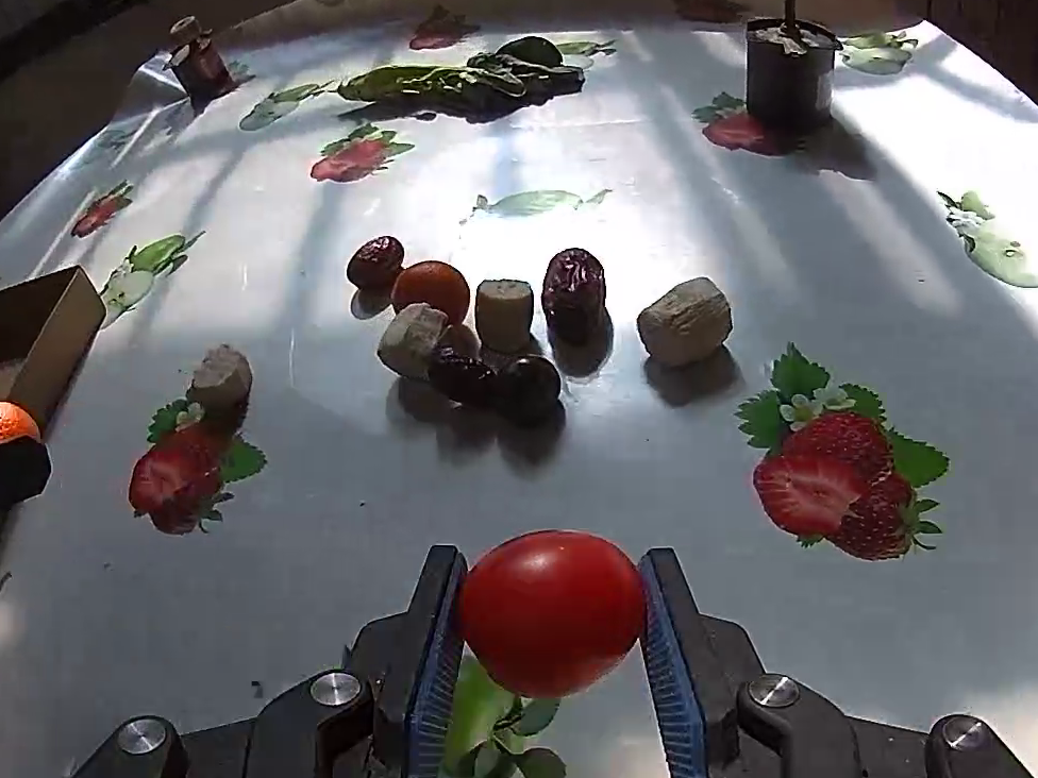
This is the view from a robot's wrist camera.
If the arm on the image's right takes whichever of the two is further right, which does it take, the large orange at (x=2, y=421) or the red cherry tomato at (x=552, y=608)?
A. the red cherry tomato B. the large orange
A. the red cherry tomato
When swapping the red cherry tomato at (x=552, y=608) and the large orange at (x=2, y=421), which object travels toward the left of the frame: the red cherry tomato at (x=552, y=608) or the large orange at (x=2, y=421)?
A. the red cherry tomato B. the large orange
A. the red cherry tomato
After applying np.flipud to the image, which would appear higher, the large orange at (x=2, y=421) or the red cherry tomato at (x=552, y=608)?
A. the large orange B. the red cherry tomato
B. the red cherry tomato
